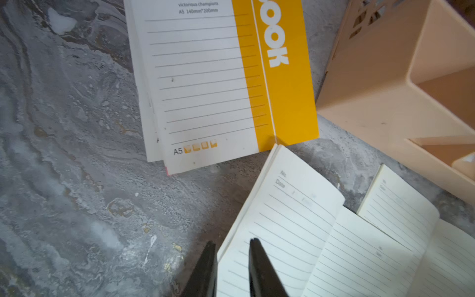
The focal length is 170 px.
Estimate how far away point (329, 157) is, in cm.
20.4
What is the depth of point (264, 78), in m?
0.17
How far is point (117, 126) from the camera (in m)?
0.15
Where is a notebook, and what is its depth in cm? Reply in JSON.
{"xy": [220, 55], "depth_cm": 15.8}
